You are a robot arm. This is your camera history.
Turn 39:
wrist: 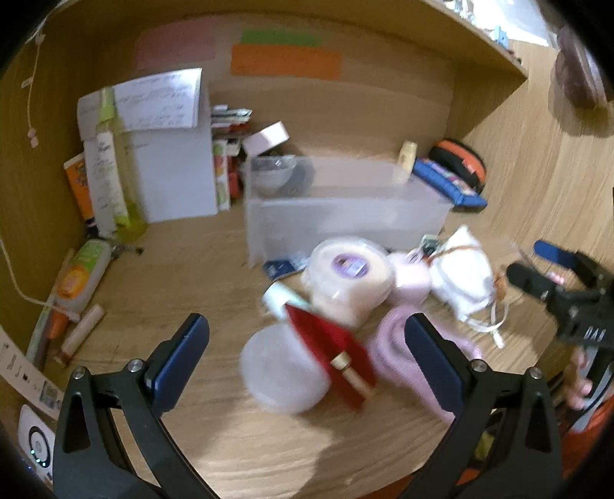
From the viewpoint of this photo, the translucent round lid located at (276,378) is 12.6 cm away.
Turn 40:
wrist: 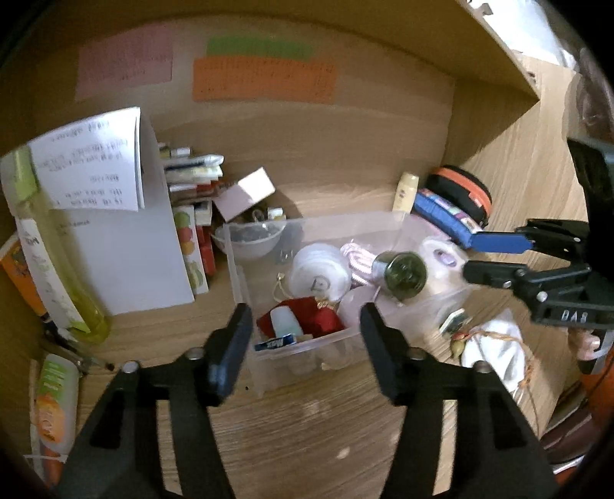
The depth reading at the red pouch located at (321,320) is 20.7 cm.
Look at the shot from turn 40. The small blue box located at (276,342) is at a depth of 13.4 cm.
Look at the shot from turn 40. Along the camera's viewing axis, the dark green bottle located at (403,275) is 18.7 cm out.
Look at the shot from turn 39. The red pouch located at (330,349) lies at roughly 13.4 cm from the camera.
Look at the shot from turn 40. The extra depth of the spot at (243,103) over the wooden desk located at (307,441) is 12.1 cm.
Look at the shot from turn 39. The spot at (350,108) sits 40.8 cm from the camera.
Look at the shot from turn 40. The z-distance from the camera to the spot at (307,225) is 27.8 cm.
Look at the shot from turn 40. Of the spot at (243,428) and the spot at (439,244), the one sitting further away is the spot at (439,244).
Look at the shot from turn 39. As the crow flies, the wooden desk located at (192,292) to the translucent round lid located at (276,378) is 13.5 cm.
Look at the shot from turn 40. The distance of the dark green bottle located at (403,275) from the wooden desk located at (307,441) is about 15.8 cm.
